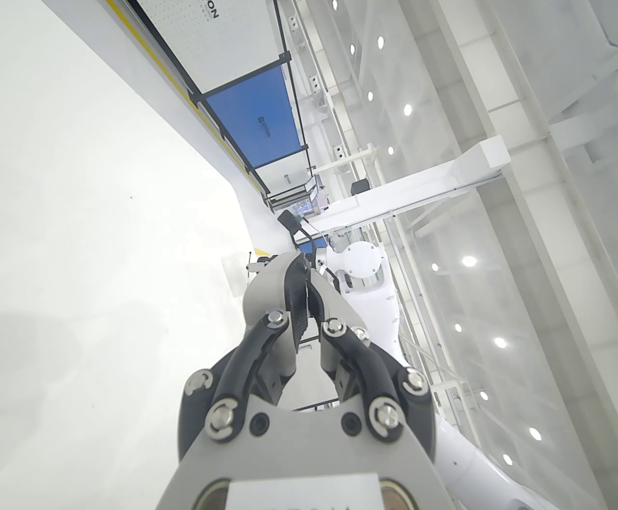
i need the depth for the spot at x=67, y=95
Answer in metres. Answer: Close to 0.23m.
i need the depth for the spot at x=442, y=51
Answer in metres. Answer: Close to 2.84m.
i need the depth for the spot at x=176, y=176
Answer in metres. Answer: Close to 0.39m.
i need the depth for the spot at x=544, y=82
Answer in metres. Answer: Close to 2.07m.
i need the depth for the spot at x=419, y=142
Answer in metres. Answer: Close to 3.54m.
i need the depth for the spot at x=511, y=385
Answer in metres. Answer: Close to 3.13m.
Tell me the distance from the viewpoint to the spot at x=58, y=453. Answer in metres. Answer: I'd say 0.15m.
